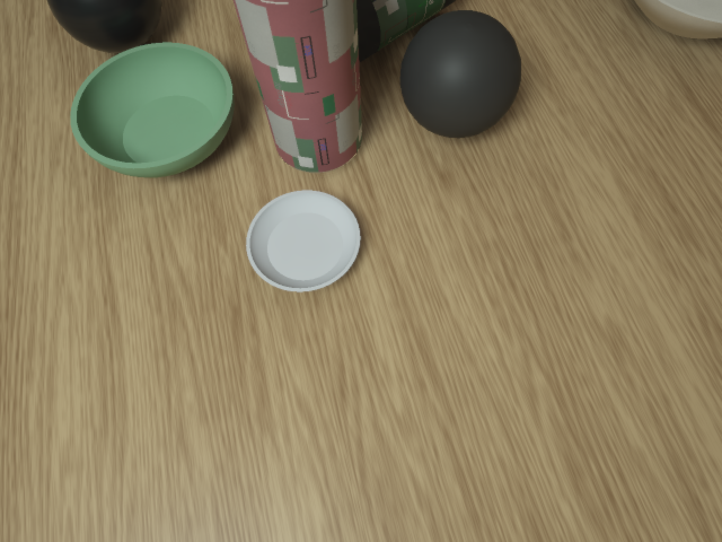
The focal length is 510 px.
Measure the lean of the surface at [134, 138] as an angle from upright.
90 degrees
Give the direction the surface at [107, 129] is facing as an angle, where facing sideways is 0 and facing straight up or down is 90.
42 degrees
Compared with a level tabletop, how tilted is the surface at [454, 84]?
51 degrees
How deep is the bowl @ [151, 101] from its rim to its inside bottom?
2.5 cm
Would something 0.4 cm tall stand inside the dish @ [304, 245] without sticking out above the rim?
yes
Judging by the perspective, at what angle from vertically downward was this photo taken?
24 degrees
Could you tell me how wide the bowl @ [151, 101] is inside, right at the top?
8.5 cm
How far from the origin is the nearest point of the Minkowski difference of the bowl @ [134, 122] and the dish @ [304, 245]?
4.5 cm
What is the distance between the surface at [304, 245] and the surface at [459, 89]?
11.5 cm
